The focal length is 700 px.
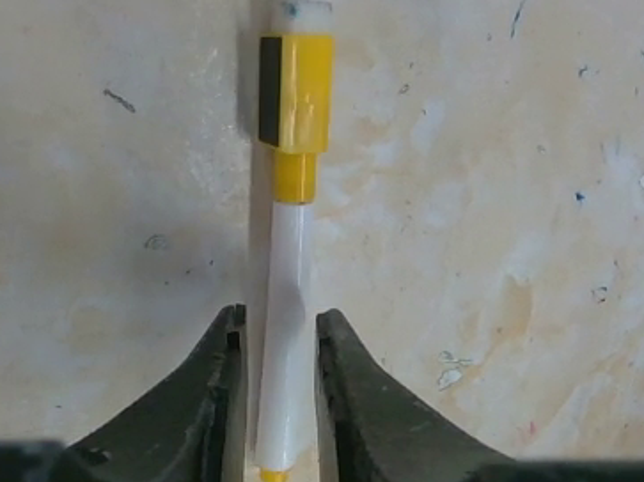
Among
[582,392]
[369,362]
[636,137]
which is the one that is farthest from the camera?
[582,392]

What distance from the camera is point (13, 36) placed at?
0.404ft

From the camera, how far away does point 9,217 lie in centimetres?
13.2

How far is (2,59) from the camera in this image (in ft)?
0.41

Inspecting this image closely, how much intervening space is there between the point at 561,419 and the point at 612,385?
23 mm

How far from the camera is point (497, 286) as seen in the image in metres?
0.20

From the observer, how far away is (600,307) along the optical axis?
0.22 m

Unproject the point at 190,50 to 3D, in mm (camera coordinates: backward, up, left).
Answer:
(-139, 39, 27)

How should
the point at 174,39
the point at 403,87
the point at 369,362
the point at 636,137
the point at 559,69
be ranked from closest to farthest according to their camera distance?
the point at 369,362 → the point at 174,39 → the point at 403,87 → the point at 559,69 → the point at 636,137

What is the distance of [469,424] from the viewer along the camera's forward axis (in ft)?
0.68

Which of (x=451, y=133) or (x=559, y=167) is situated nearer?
(x=451, y=133)

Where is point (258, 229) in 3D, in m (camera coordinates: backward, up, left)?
(-0.158, 0.003, 0.015)

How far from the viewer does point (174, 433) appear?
0.08m

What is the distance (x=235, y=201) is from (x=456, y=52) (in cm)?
6.5

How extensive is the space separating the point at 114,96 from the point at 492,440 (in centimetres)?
15.2

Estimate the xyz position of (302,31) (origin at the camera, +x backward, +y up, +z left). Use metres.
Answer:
(-0.138, 0.042, 0.004)

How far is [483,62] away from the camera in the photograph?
17.3cm

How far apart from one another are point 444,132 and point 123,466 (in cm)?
12.7

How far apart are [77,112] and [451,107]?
0.09 metres

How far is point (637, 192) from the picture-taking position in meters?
0.21

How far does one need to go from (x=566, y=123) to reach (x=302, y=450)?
0.11m

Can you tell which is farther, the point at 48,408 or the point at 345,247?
the point at 345,247

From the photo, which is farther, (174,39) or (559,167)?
(559,167)
